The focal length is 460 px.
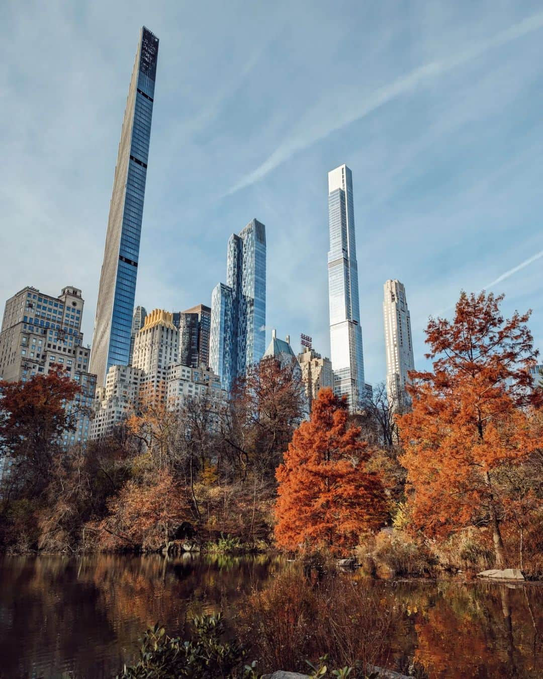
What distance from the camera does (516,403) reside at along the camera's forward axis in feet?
61.5

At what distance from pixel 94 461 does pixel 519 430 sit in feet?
115

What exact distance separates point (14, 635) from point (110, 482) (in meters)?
28.2

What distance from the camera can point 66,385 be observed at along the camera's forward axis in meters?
43.5

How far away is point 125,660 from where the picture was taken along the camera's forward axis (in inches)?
385

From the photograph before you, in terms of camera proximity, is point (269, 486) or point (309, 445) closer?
point (309, 445)

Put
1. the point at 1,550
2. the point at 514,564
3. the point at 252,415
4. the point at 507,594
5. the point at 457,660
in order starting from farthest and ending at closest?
the point at 252,415 > the point at 1,550 > the point at 514,564 > the point at 507,594 > the point at 457,660

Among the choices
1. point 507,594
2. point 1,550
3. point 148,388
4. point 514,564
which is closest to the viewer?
point 507,594

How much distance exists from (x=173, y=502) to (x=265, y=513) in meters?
6.91

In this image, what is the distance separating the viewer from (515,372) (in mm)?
18688

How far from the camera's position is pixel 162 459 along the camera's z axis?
38.1 meters

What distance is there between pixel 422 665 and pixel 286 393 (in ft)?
114

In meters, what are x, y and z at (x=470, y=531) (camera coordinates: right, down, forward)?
(8.76, 8.47, 20.38)

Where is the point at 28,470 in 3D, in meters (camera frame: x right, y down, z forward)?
(-20.50, 11.02, 39.09)

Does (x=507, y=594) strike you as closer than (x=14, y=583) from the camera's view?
Yes

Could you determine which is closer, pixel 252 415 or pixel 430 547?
pixel 430 547

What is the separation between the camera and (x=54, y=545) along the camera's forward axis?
3216 cm

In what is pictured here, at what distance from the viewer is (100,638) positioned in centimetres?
1155

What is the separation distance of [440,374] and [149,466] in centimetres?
2647

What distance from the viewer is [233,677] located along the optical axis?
7.18m

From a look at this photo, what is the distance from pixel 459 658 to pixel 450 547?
1230 centimetres

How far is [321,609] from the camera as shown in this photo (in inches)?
359

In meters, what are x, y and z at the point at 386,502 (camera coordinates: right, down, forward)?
(5.85, 8.28, 23.56)
